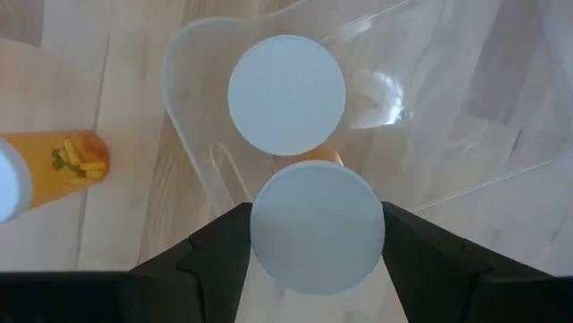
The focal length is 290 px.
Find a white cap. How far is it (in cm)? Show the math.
Location: (14, 171)
Edges: (16, 149), (16, 216)
Apparent size = 216 - 149 = 67 px
Real size ≈ 3.2 cm
Distance from the camera = focal length · real size / apparent size = 290 · 3.2 / 67 = 13.9 cm
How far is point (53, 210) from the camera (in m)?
0.21
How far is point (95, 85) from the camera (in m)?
0.19
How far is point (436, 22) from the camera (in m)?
0.17
